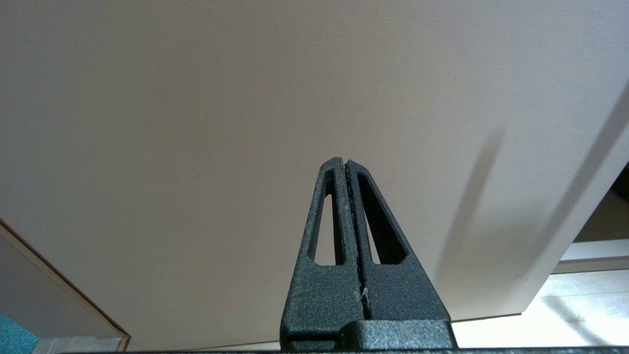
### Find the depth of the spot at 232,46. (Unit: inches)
13.8

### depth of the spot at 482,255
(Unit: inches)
24.3

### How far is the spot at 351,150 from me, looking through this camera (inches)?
17.5

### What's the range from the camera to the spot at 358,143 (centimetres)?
43.7

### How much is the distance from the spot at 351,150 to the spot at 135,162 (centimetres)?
30.3

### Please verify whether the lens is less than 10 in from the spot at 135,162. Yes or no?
No

